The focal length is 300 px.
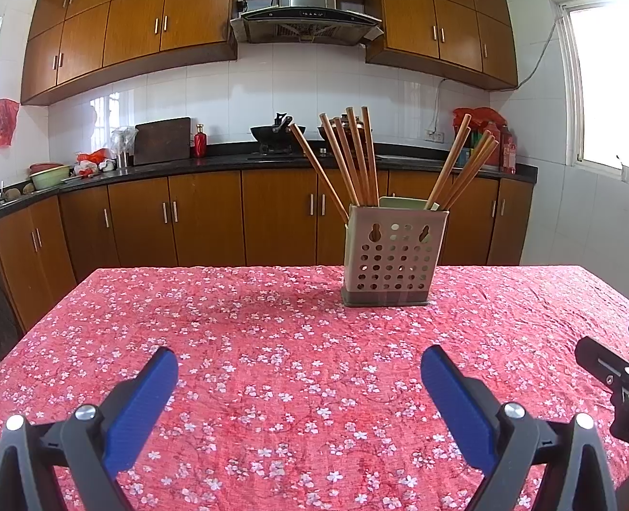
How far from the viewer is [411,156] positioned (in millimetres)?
2037

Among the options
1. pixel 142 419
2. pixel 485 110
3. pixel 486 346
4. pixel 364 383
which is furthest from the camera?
pixel 485 110

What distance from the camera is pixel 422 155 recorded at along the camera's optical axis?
2.045 metres

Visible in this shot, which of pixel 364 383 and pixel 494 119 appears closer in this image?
pixel 364 383

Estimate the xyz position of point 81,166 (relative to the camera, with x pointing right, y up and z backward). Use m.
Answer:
(-1.599, 0.642, -1.509)

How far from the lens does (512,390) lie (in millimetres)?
243

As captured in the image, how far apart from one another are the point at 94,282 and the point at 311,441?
0.480m

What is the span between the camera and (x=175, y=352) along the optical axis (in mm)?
296

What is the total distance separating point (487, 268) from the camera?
555 millimetres

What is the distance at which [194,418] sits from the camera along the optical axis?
0.216 metres

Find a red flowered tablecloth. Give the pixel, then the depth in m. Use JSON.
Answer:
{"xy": [283, 339], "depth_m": 0.336}

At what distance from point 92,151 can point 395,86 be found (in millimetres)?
2299

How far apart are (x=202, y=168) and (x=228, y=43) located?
0.806m

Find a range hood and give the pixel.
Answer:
[307, 10]

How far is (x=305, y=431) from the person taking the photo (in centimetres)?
21.6

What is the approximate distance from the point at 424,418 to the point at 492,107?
2.608 m

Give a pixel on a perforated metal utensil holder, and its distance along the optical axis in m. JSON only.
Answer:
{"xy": [391, 256], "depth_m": 0.388}

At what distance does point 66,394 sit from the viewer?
201 millimetres

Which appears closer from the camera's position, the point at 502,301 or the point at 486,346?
the point at 486,346

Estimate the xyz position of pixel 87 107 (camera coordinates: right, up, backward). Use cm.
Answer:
(-170.2, 116.3, -153.1)
